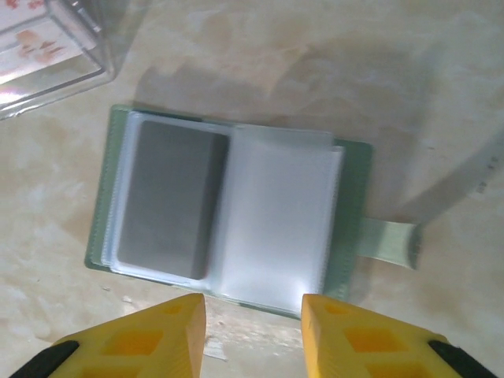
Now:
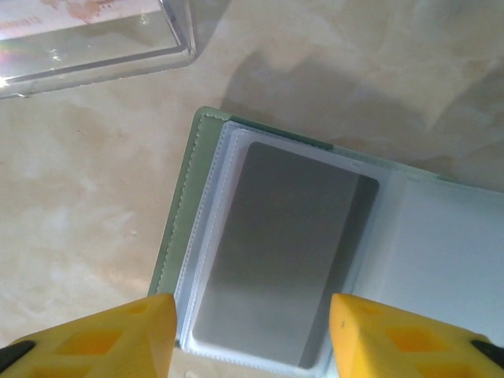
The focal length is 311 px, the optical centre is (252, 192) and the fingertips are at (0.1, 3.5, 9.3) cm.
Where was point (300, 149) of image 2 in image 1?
[174, 121]
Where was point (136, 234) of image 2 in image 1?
[86, 197]
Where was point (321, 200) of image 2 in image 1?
[190, 153]
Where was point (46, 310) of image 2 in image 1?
[31, 258]
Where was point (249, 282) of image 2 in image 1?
[149, 217]
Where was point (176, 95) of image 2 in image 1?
[104, 102]
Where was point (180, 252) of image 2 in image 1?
[108, 202]
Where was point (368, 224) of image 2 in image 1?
[223, 166]
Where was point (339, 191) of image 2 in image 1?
[200, 146]
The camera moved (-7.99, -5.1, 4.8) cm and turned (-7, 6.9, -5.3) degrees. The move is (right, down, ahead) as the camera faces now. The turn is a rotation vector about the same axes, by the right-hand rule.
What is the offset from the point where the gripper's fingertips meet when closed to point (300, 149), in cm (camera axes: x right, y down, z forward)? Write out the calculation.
Match in image 1: (174, 121)
Lens distortion: small
Without the rotation = (174, 121) rotated by (7, -6.9, 5.3) degrees = (138, 67)
Shift in x = 138 - 300 = -162 px
Pixels from centre = 138 - 252 = -114 px
Depth = (focal length × move right - pixels from centre × move ahead) / shift = (311 × (-7.99) - (-114) × 4.8) / (-162) = (-2484.89 - (-547.2)) / (-162) = -1937.69 / (-162) = 12.0 cm
Right of the camera = (x - centre x) × depth / focal length = (300 - 252) × 12.0 / 311 = 1.9 cm
Down from the camera = (y - centre y) × depth / focal length = (149 - 192) × 12.0 / 311 = -1.7 cm
From the fingertips = (right, down, depth) - fingertips = (1.9, -1.7, 12.0) - (0.1, 3.5, 9.3) = (1.8, -5.2, 2.7) cm
Between the fingers? no
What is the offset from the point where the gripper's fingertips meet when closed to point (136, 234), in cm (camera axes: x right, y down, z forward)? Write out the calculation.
Match in image 1: (86, 197)
Lens distortion: small
Without the rotation = (86, 197) rotated by (7, -6.9, 5.3) degrees = (35, 139)
Shift in x = 35 - 136 = -101 px
Pixels from centre = 35 - 252 = -217 px
Depth = (focal length × move right - pixels from centre × move ahead) / shift = (311 × (-7.99) - (-217) × 4.8) / (-101) = (-2484.89 - (-1041.6)) / (-101) = -1443.29 / (-101) = 14.3 cm
Right of the camera = (x - centre x) × depth / focal length = (136 - 252) × 14.3 / 311 = -5.3 cm
Down from the camera = (y - centre y) × depth / focal length = (234 - 192) × 14.3 / 311 = 1.9 cm
From the fingertips = (right, down, depth) - fingertips = (-5.3, 1.9, 14.3) - (0.1, 3.5, 9.3) = (-5.4, -1.6, 5.0) cm
Between the fingers? no
